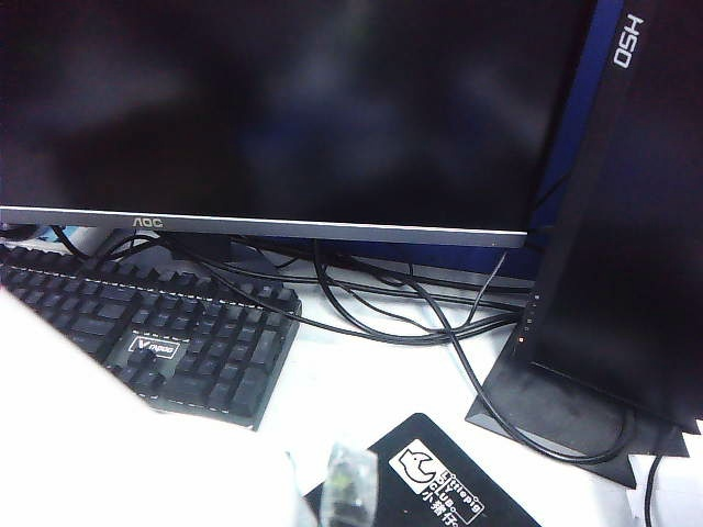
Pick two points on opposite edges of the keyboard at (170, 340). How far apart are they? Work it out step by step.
True span ≈ 23.6 cm
Edges: (38, 313), (283, 364)
Apparent span = √((283 − 38)² + (364 − 313)²) = 250 px
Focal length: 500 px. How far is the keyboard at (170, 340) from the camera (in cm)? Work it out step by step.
Depth = focal length × true span ÷ apparent span = 500 × 23.6 ÷ 250 = 47.2 cm
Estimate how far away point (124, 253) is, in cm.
56.5
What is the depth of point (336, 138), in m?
0.37
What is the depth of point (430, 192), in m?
0.40
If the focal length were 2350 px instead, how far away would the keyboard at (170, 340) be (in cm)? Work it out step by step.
Depth = focal length × true span ÷ apparent span = 2350 × 23.6 ÷ 250 = 221.8 cm
